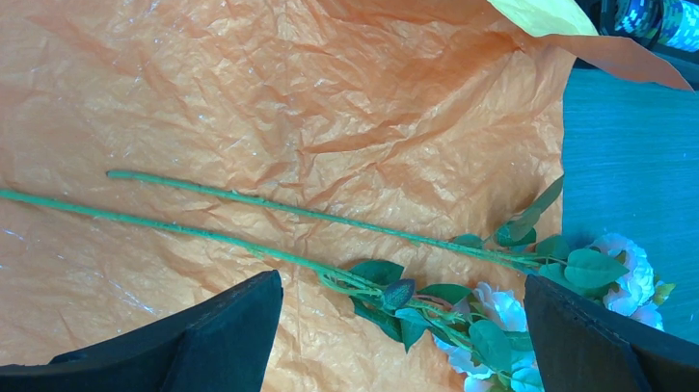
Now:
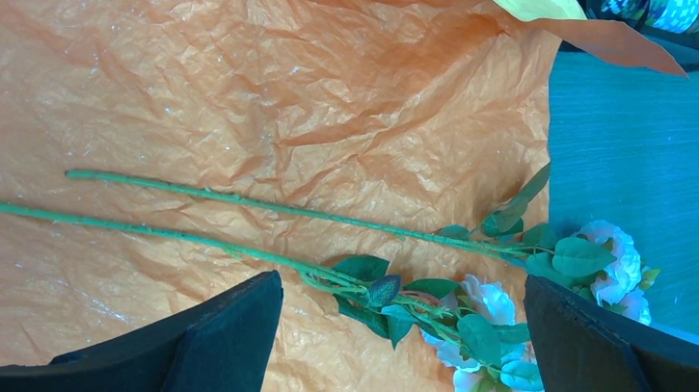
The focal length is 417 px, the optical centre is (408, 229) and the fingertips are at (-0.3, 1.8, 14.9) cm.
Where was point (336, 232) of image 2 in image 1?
[354, 236]
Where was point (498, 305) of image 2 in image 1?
[510, 313]
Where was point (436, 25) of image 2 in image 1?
[454, 42]
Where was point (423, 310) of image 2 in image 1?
[436, 315]
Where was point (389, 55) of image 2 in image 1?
[408, 69]
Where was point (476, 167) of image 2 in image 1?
[491, 178]
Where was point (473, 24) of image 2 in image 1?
[490, 41]
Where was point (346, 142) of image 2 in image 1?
[366, 150]
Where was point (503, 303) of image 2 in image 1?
[515, 311]
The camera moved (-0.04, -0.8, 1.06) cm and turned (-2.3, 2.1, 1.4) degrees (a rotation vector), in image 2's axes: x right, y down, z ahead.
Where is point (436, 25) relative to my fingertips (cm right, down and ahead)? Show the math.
In image 1: (454, 42)
Lens distortion: small
Without the rotation = (454, 42) rotated by (2.3, -2.1, -1.4) degrees = (434, 21)
Disparity in y = 21 - 25 = -4 px, too small to triangulate
Depth by eye: about 31.2 cm
Right of the camera = (x - centre x) * depth / focal length = (436 - 408) * 31.2 / 417 = 2.1 cm
Down from the camera = (y - centre y) * depth / focal length = (25 - 229) * 31.2 / 417 = -15.3 cm
From the fingertips = (right, down, depth) - fingertips = (2.1, -15.3, 31.2) - (-0.3, 1.8, 14.9) = (2.4, -17.1, 16.3) cm
If I closed now, would that point be between the fingertips? no
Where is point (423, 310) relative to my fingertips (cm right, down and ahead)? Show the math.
In image 1: (436, 315)
Lens distortion: small
Without the rotation = (436, 315) rotated by (2.3, -2.1, -1.4) degrees = (422, 297)
Disparity in y = 297 - 310 = -13 px
Pixels from centre = 297 - 229 = 68 px
Depth = (focal length * move down - pixels from centre * move ahead) / disparity = (417 * (-0.8) - 68 * 1.06) / (-13) = (-333.6 - 72.08) / (-13) = -405.68 / (-13) = 31.2 cm
Right of the camera = (x - centre x) * depth / focal length = (423 - 408) * 31.2 / 417 = 1.1 cm
Down from the camera = (y - centre y) * depth / focal length = (310 - 229) * 31.2 / 417 = 6.1 cm
From the fingertips = (right, down, depth) - fingertips = (1.1, 6.1, 31.2) - (-0.3, 1.8, 14.9) = (1.4, 4.3, 16.3) cm
If I closed now, would that point be between the fingertips? no
